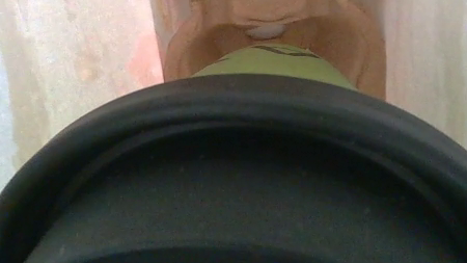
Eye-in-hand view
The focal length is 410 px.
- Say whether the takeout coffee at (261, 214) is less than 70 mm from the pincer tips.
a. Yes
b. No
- a.
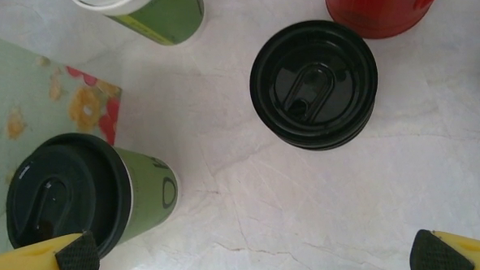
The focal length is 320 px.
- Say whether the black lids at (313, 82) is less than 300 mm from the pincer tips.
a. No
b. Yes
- b.
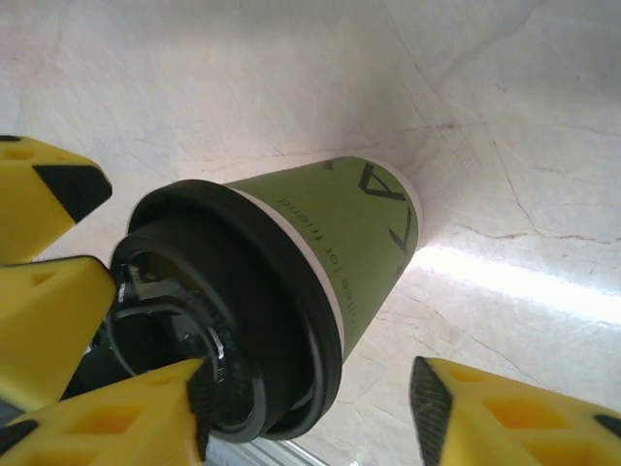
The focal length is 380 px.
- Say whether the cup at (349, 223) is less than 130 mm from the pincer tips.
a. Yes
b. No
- a.
